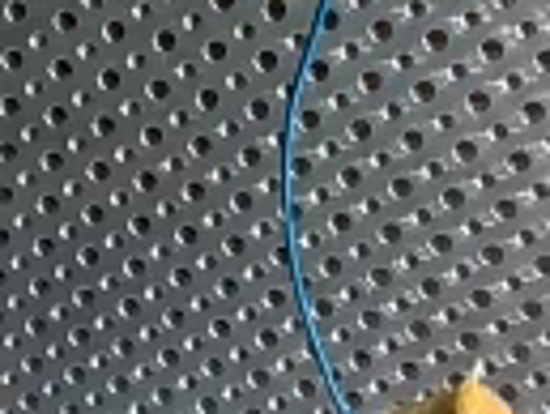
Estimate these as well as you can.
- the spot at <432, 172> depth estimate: 0.501m.
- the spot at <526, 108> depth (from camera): 0.486m.
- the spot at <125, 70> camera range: 0.499m.
